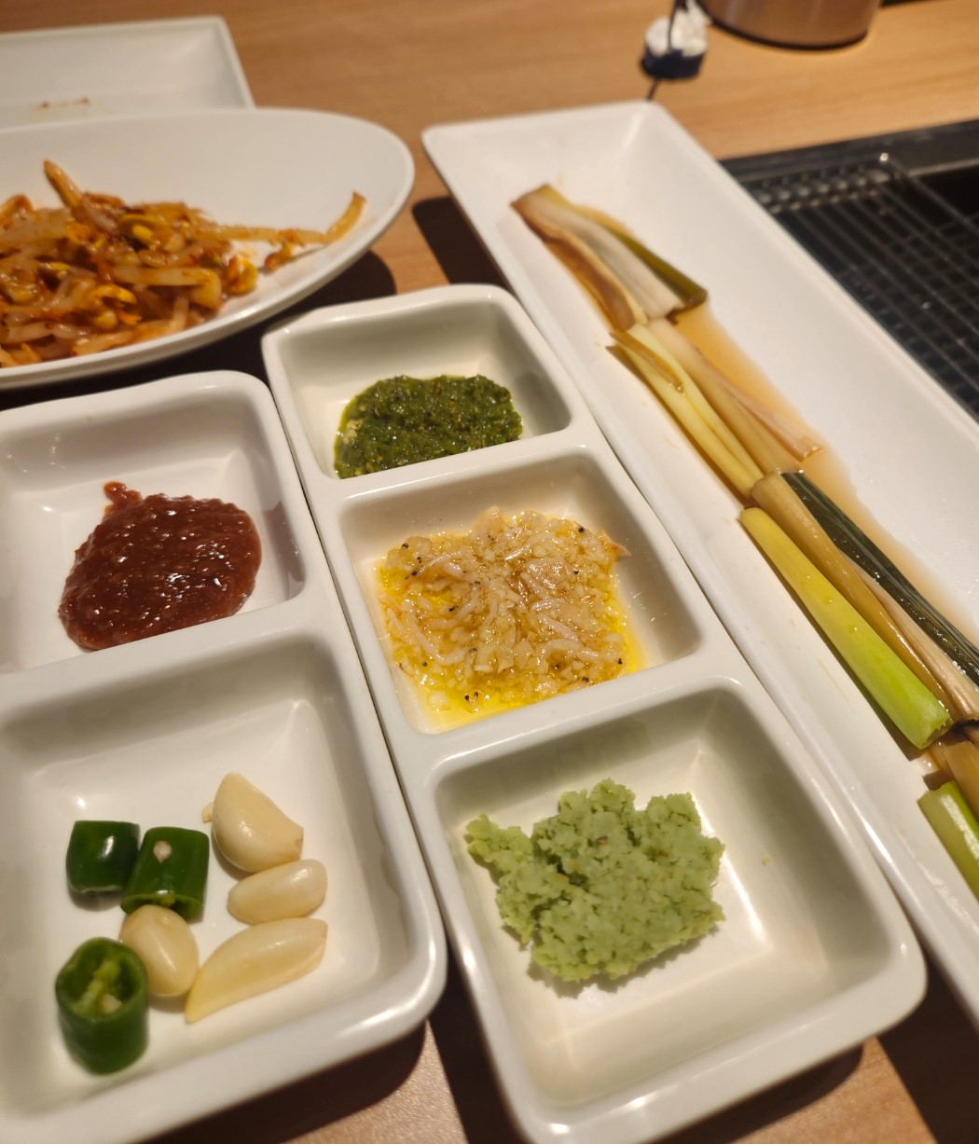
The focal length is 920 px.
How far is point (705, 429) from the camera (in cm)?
22.9
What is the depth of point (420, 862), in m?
0.15
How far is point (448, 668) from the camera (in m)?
0.20
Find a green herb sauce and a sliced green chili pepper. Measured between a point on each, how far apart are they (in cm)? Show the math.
Green herb sauce: at (421, 422), depth ≈ 22.4 cm
Sliced green chili pepper: at (103, 1004), depth ≈ 14.2 cm
Gap in the image plane ≈ 11.2 cm
Depth gap = 22.4 − 14.2 = 8.2 cm
Straight-line distance = √(gap in the image plane² + depth gap²) = √(11.2² + 8.2²) = 13.9 cm
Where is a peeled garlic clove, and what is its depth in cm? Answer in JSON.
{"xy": [256, 963], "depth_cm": 15.3}
